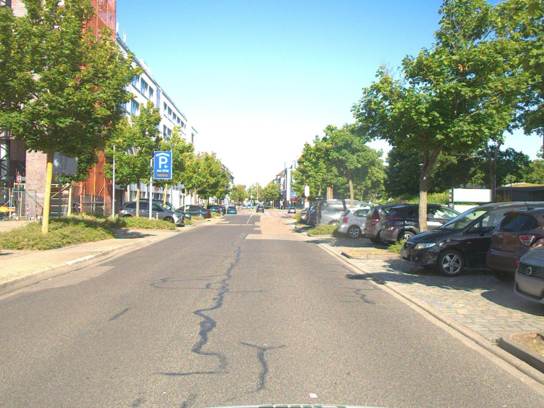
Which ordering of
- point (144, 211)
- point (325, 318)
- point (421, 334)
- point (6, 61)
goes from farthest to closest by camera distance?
point (144, 211) > point (6, 61) > point (325, 318) > point (421, 334)

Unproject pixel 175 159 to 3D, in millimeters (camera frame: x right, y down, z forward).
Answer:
(-6907, -2995, 39162)

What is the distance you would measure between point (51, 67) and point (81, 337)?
12319 millimetres

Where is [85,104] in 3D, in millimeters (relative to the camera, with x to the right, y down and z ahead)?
(-5541, -2796, 16278)

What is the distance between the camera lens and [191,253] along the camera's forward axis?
57.2 feet

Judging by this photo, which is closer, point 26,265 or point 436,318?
point 436,318

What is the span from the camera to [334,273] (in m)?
12.7

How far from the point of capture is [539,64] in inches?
267

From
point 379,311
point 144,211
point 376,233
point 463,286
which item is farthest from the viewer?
point 144,211

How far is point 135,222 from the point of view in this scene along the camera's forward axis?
31013 millimetres

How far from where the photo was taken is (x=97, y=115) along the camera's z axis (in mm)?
16593

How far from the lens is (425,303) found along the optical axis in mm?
8803

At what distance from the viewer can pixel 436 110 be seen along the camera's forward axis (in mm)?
15309

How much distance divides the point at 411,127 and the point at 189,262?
740 centimetres

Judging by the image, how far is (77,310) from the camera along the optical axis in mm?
7766

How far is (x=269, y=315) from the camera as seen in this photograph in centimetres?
764

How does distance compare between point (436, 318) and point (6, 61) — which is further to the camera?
point (6, 61)

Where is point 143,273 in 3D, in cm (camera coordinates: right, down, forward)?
(-280, 146, 1203)

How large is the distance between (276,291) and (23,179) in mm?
31103

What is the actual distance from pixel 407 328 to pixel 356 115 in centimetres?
1122

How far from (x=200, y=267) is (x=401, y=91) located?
330 inches

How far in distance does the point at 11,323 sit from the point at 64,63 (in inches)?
470

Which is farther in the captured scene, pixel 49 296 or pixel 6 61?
pixel 6 61
